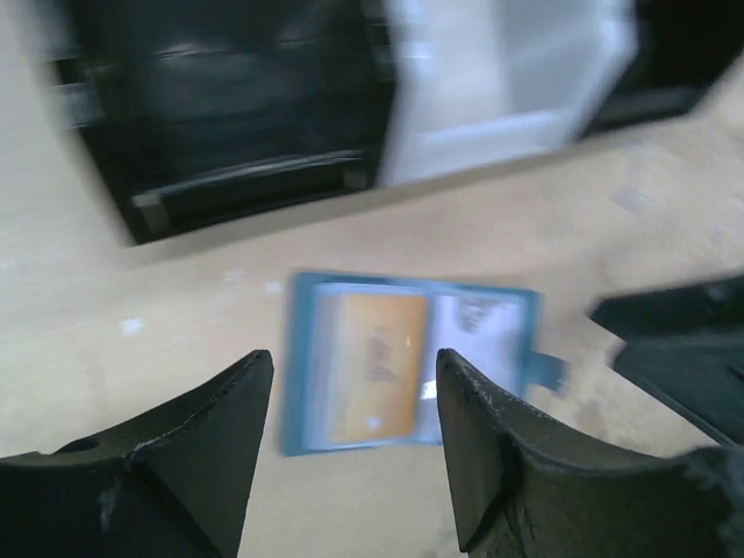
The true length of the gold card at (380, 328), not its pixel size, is 8.7 centimeters.
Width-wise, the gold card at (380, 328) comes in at 5.5 centimeters.
